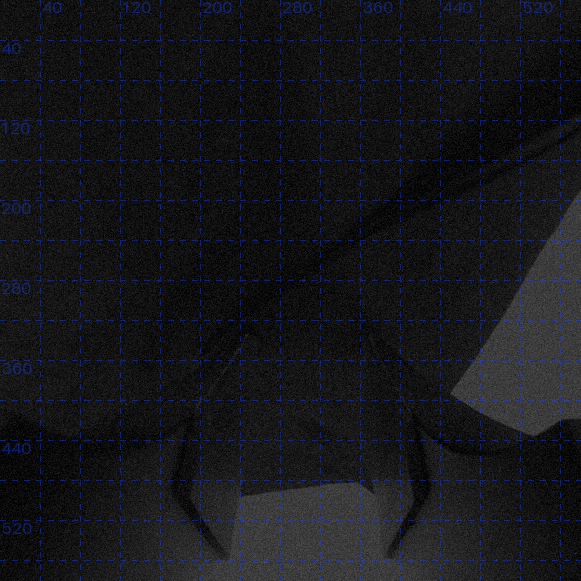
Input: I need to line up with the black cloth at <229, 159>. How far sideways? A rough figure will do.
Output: Left by 0.02 m
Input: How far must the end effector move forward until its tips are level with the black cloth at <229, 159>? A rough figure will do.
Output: Approximately 0.02 m
